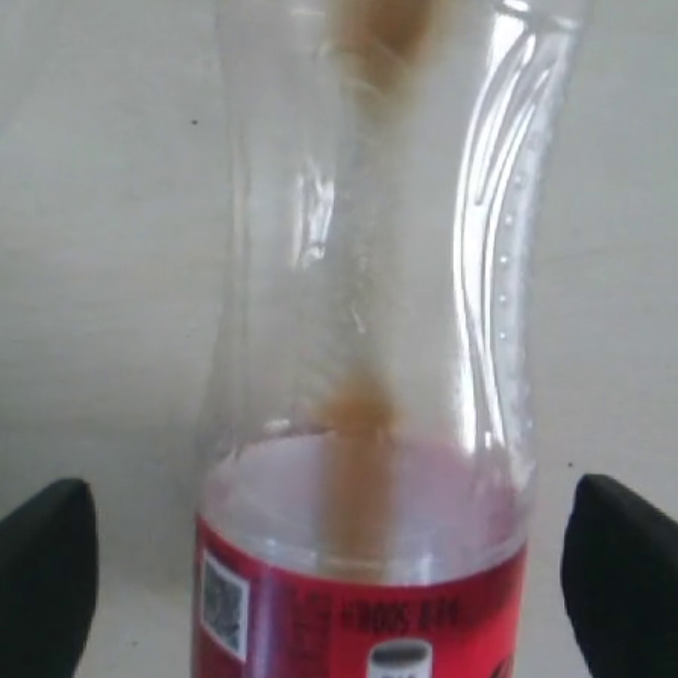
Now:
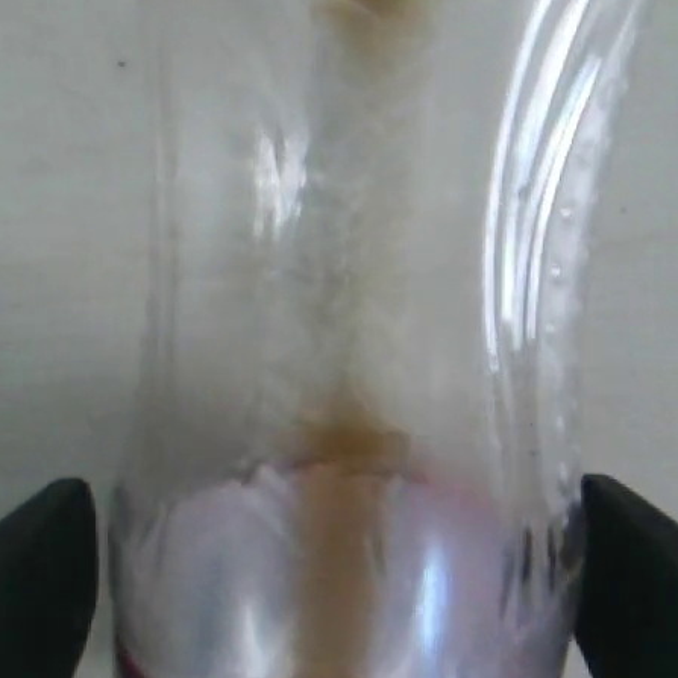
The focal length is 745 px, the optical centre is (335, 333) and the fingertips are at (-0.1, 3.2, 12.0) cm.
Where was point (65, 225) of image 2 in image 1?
[149, 242]
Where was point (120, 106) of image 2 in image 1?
[193, 153]
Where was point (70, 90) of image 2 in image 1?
[156, 141]
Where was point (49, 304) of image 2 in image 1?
[137, 302]
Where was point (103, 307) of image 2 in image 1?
[178, 305]
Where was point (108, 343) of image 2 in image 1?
[179, 334]
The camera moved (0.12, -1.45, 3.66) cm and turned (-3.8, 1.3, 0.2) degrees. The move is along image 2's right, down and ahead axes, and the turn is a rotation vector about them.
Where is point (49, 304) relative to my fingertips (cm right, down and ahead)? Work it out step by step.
Same point in image 1: (137, 302)
Lens distortion: small
Without the rotation = (137, 302) rotated by (3.8, -1.3, -0.2) degrees = (118, 253)
Disparity in x = 118 - 49 = 69 px
Pixels from centre = 118 - 335 = -217 px
Depth = (focal length * move right - pixels from centre * move ahead) / disparity = (745 * 0.12 - (-217) * 3.66) / 69 = (89.4 - (-794.22)) / 69 = 883.62 / 69 = 12.8 cm
Right of the camera = (x - centre x) * depth / focal length = (49 - 335) * 12.8 / 745 = -4.9 cm
Down from the camera = (y - centre y) * depth / focal length = (304 - 333) * 12.8 / 745 = -0.5 cm
From the fingertips = (right, down, depth) - fingertips = (-4.9, -0.5, 12.8) - (-0.1, 3.2, 12.0) = (-4.8, -3.7, 0.8) cm
Between the fingers? no
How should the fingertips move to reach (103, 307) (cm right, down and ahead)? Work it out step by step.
Same point in image 1: (178, 305)
Lens distortion: small
Without the rotation = (178, 305) rotated by (3.8, -1.3, -0.2) degrees = (159, 256)
Disparity in x = 159 - 103 = 56 px
Pixels from centre = 159 - 335 = -176 px
Depth = (focal length * move right - pixels from centre * move ahead) / disparity = (745 * 0.12 - (-176) * 3.66) / 56 = (89.4 - (-644.16)) / 56 = 733.56 / 56 = 13.1 cm
Right of the camera = (x - centre x) * depth / focal length = (103 - 335) * 13.1 / 745 = -4.1 cm
Down from the camera = (y - centre y) * depth / focal length = (307 - 333) * 13.1 / 745 = -0.5 cm
From the fingertips = (right, down, depth) - fingertips = (-4.1, -0.5, 13.1) - (-0.1, 3.2, 12.0) = (-4.0, -3.7, 1.1) cm
Between the fingers? no
